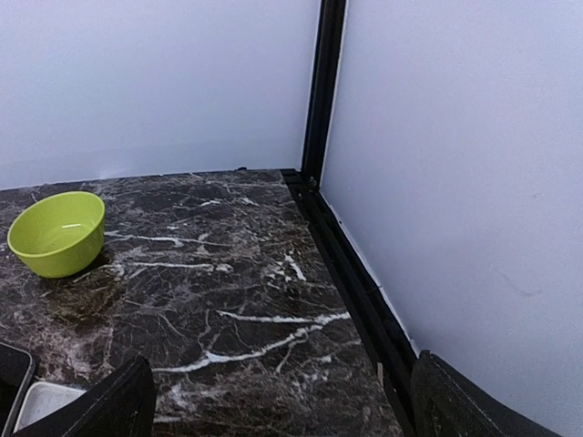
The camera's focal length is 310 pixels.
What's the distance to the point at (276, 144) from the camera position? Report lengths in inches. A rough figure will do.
That's 21 in.
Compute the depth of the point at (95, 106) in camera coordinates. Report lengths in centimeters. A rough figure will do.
Somewhere near 40 cm.
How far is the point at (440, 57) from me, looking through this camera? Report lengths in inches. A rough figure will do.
I'd say 9 in.
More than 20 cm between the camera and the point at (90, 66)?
Yep.
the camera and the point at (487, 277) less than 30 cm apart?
Yep.
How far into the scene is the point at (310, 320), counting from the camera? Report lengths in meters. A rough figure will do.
The point at (310, 320) sits about 0.26 m away.
